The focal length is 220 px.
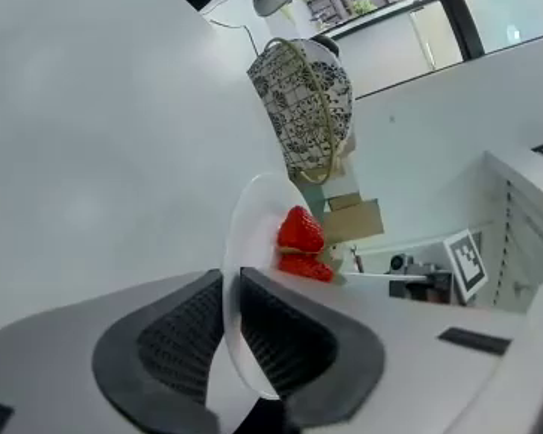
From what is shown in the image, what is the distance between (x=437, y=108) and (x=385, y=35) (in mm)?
1208

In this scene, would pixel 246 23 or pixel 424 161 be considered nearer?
pixel 246 23

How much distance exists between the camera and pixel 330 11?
3.366 meters

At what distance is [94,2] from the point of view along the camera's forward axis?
9.7 centimetres

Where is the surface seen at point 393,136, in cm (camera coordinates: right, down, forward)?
(163.8, -98.3, 275.0)

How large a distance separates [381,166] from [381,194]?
40.8 cm

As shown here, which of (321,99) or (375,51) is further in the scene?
(375,51)

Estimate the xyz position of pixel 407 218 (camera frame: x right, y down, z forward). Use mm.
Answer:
(1980, 88, 3184)

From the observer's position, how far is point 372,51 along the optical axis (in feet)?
8.208

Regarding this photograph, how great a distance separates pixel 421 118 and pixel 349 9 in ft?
9.421

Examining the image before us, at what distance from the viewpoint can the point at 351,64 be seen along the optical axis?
266.1 cm

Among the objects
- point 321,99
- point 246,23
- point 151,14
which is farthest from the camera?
point 246,23

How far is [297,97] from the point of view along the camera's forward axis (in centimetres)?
55.2

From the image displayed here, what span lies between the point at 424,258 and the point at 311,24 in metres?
4.717

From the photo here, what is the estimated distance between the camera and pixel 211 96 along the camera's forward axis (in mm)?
247

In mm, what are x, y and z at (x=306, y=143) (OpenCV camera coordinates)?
(103, -202, 616)

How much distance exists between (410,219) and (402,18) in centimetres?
282.0

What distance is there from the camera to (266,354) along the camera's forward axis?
95 millimetres

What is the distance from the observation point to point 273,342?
0.090 metres

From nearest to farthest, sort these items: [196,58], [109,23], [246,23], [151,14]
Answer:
[109,23] < [151,14] < [196,58] < [246,23]

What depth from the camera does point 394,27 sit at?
2.271 metres

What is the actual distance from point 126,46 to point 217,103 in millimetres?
135

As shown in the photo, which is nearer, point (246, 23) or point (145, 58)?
point (145, 58)
